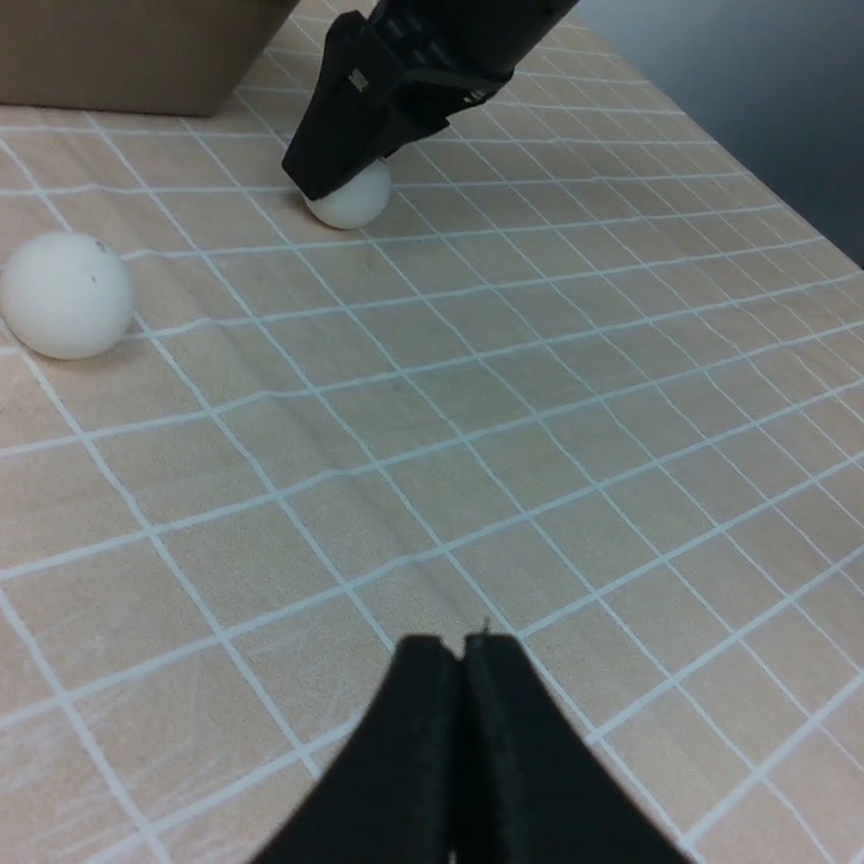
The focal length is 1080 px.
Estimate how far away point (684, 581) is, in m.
0.415
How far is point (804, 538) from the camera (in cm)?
48.3
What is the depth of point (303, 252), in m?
0.456
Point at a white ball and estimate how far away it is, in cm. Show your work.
Pixel: (64, 289)
Endpoints: (0, 295), (132, 295)
Apparent size = 132 - 0 = 132 px
Actual size ≈ 3.8 cm
Distance from the camera = focal length * actual size / apparent size = 1080 * 3.8 / 132 = 31.1 cm
